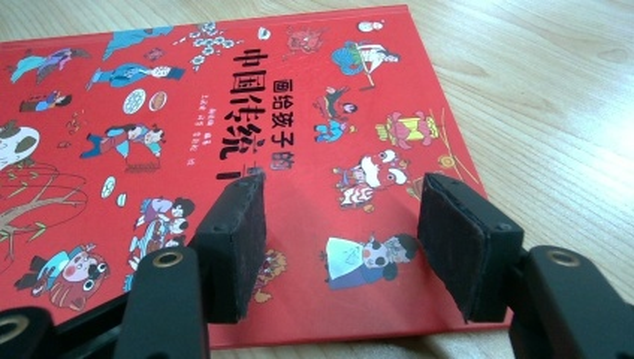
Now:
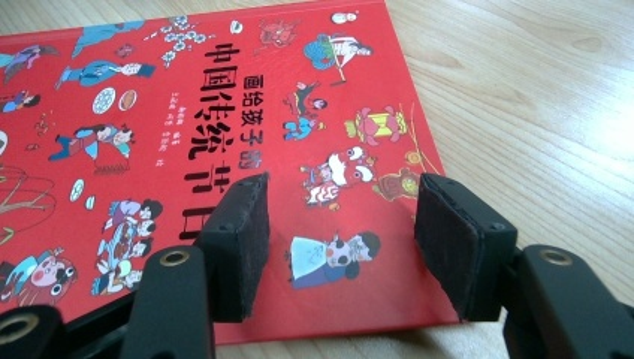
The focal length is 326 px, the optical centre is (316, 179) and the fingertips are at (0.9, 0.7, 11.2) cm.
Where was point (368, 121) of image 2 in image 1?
[399, 126]
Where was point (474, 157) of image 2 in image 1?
[506, 163]
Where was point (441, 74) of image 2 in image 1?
[468, 82]
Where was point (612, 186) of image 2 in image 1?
out of view
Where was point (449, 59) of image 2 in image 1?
[475, 67]
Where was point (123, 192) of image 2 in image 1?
[154, 190]
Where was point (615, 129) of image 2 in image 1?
out of view
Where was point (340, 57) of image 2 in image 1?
[368, 63]
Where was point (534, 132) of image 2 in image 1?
[565, 139]
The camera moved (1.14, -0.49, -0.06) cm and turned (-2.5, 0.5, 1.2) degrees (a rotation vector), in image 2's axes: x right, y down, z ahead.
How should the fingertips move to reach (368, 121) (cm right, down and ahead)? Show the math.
Match in image 1: (399, 126)
Lens distortion: small
Corrected for the turn = (399, 126) rotated by (2.5, -0.5, -1.2) degrees = (395, 110)
Shift in x = 395 - 368 = 27 px
Pixels from centre = 395 - 316 = 79 px
Depth = (focal length × move right - pixels from centre × move ahead) / shift = (326 × 1.14 - 79 × (-0.06)) / 27 = (371.64 - (-4.74)) / 27 = 376.38 / 27 = 13.9 cm
Right of the camera = (x - centre x) × depth / focal length = (368 - 316) × 13.9 / 326 = 2.2 cm
Down from the camera = (y - centre y) × depth / focal length = (121 - 179) × 13.9 / 326 = -2.5 cm
From the fingertips = (right, down, depth) - fingertips = (2.2, -2.5, 13.9) - (0.9, 0.7, 11.2) = (1.3, -3.2, 2.7) cm
Would the fingertips close on that exact spot? no
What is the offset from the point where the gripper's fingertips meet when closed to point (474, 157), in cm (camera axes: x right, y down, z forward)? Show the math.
Match in image 1: (506, 163)
Lens distortion: small
Corrected for the turn = (506, 163) rotated by (2.5, -0.5, -1.2) degrees = (502, 145)
Shift in x = 502 - 474 = 28 px
Pixels from centre = 502 - 316 = 186 px
Depth = (focal length × move right - pixels from centre × move ahead) / shift = (326 × 1.14 - 186 × (-0.06)) / 28 = (371.64 - (-11.16)) / 28 = 382.8 / 28 = 13.7 cm
Right of the camera = (x - centre x) × depth / focal length = (474 - 316) × 13.7 / 326 = 6.6 cm
Down from the camera = (y - centre y) × depth / focal length = (157 - 179) × 13.7 / 326 = -0.9 cm
From the fingertips = (right, down, depth) - fingertips = (6.6, -0.9, 13.7) - (0.9, 0.7, 11.2) = (5.7, -1.6, 2.5) cm
Would the fingertips close on that exact spot? no
